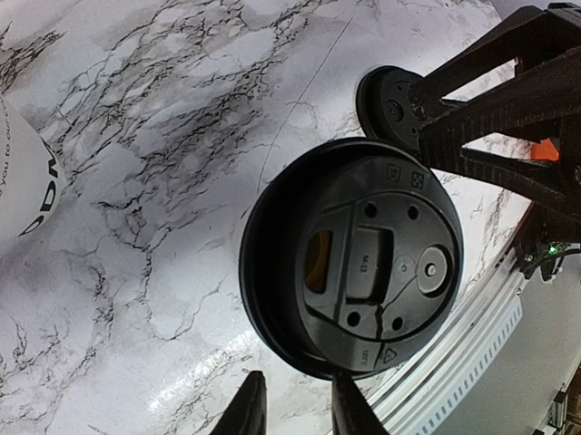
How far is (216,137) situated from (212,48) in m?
0.069

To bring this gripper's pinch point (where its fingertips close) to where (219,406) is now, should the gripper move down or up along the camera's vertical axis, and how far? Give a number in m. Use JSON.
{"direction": "down", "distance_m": 0.080}

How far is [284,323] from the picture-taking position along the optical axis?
0.084 metres

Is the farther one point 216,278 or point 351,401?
point 216,278

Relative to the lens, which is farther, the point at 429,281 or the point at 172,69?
the point at 172,69

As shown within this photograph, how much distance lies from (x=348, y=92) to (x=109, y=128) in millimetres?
179

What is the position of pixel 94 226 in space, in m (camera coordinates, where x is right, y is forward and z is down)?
(-0.126, 0.164, 0.002)

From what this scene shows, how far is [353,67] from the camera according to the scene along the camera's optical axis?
0.760ft

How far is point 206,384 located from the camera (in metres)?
0.188

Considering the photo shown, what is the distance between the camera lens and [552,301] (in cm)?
38.0

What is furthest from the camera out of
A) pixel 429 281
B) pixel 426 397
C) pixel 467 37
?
pixel 467 37

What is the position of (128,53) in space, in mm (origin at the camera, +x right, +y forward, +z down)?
(-116, 169, -118)

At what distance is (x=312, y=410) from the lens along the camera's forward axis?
0.217m

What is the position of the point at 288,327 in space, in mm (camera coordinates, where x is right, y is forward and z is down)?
(-2, 83, 29)

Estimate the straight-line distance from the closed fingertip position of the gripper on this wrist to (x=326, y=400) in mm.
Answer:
160

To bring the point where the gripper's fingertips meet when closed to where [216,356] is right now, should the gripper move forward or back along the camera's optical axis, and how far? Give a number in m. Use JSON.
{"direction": "forward", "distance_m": 0.098}

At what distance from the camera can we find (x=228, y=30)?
194 mm

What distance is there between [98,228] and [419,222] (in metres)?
0.179

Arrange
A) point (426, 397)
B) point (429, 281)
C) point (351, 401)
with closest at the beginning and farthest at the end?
point (351, 401)
point (429, 281)
point (426, 397)

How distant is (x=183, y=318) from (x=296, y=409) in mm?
115

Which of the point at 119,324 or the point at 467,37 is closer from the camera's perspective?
the point at 119,324

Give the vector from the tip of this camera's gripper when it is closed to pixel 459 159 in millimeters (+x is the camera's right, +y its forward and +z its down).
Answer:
(57, 4, -76)

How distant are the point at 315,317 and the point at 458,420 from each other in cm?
36.5

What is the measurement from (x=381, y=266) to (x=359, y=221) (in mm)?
17

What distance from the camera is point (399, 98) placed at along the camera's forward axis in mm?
226

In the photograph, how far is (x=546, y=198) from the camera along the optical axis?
8.8 cm

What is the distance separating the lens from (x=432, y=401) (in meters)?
0.271
